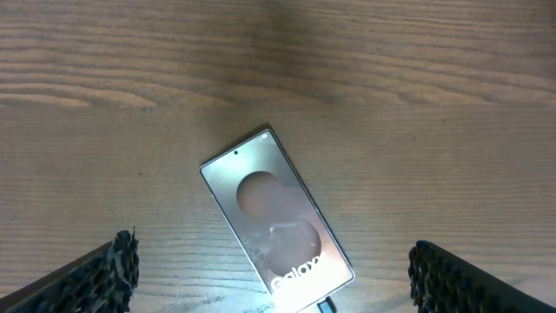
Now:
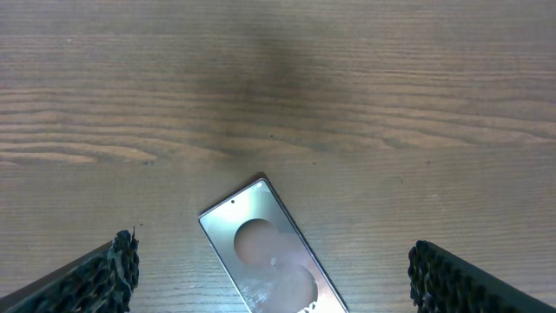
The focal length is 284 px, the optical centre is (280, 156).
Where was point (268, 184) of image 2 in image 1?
[274, 136]
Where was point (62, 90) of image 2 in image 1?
[51, 26]
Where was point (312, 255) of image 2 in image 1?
[317, 210]
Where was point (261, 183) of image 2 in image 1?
[267, 135]
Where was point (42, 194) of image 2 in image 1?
[35, 138]
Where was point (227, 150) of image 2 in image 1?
[230, 99]
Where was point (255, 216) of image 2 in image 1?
[259, 168]
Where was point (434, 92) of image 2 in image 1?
[457, 44]
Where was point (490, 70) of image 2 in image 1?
[521, 22]
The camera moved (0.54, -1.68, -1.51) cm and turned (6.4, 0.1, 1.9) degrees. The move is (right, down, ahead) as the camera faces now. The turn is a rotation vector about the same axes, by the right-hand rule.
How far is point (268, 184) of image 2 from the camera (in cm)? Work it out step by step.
In image 1: (274, 136)
Lens distortion: small
Without the rotation = (274, 136) rotated by (-6.4, -0.1, -1.9) degrees = (273, 168)
Disparity in y = 168 - 184 = -16 px
Pixels from centre = 168 - 156 = 12 px
Depth = (focal length · move down - pixels from centre · move ahead) / disparity = (284 · (-1.68) - 12 · (-1.51)) / (-16) = (-477.12 - (-18.12)) / (-16) = -459 / (-16) = 28.7 cm
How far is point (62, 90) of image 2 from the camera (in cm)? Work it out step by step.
In image 1: (51, 26)
Lens distortion: small
Without the rotation = (51, 26) rotated by (-6.4, -0.1, -1.9) degrees = (56, 70)
Disparity in y = 70 - 90 = -20 px
Pixels from centre = 70 - 156 = -86 px
Depth = (focal length · move down - pixels from centre · move ahead) / disparity = (284 · (-1.68) - (-86) · (-1.51)) / (-20) = (-477.12 - 129.86) / (-20) = -606.98 / (-20) = 30.3 cm
